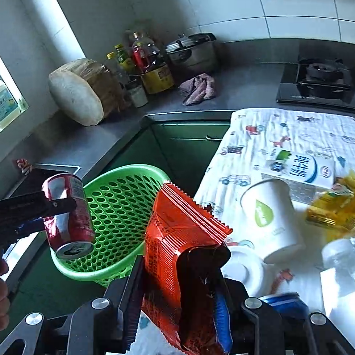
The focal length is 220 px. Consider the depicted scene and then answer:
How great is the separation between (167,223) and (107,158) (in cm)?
59.0

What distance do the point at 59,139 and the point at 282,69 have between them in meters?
1.048

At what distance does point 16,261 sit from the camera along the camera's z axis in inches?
16.70

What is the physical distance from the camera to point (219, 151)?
1.468 ft

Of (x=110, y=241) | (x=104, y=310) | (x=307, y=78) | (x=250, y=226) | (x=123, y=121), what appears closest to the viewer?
(x=104, y=310)

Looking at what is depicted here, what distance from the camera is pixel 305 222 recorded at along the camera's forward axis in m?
0.263

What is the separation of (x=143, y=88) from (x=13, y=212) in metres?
0.780

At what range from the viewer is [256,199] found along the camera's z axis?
0.244 meters

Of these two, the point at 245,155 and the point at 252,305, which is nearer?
the point at 252,305

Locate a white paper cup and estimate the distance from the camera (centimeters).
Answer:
[270, 221], 22.2 centimeters

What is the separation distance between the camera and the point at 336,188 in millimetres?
229

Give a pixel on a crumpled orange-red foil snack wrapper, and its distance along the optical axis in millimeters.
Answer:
[174,246], 91 millimeters

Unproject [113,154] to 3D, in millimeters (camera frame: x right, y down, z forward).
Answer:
(-197, -76, 672)

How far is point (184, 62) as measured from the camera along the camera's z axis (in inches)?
33.40

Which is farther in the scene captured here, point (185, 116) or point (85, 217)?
point (185, 116)

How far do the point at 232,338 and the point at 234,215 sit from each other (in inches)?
10.42

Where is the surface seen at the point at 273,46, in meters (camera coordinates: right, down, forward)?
(0.420, -0.597, 0.805)

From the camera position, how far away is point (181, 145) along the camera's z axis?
31.36 inches

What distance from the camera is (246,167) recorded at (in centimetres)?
38.4
